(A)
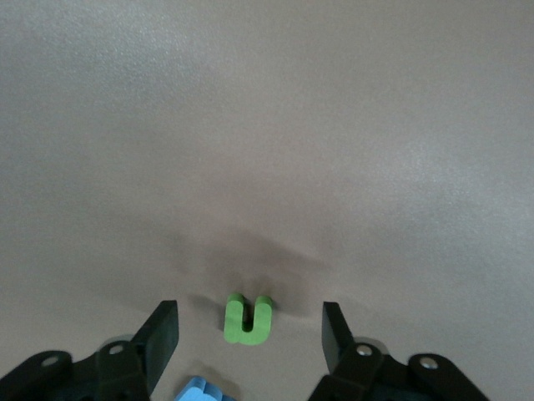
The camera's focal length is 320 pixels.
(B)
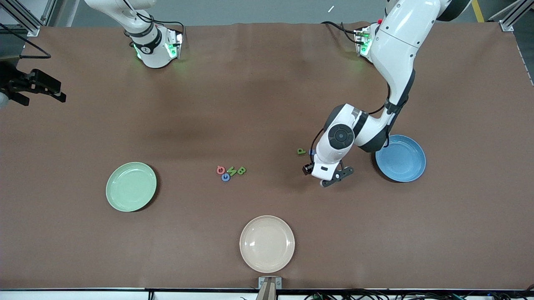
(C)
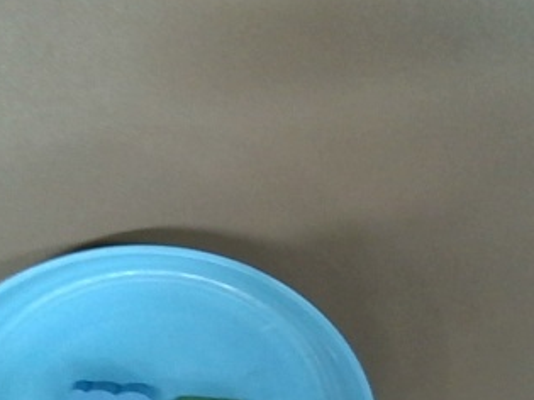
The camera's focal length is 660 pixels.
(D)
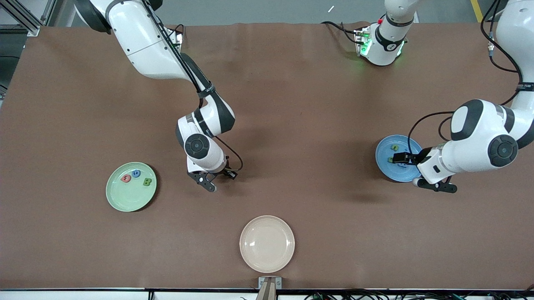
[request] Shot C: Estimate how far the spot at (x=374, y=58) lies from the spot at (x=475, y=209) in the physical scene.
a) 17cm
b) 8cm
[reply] b
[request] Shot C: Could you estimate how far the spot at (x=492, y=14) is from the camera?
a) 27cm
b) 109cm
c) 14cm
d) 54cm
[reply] a
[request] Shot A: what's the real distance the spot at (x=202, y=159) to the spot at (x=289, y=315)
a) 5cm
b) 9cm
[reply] b
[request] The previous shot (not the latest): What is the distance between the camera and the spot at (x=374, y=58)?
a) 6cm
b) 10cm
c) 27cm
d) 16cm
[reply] c
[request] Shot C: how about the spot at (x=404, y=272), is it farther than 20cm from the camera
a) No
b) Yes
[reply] b
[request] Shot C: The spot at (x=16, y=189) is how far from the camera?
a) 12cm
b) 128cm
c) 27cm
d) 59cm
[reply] c
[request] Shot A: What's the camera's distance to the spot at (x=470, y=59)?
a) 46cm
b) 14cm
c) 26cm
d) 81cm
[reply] b
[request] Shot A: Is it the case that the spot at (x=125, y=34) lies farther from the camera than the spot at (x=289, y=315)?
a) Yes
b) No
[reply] b
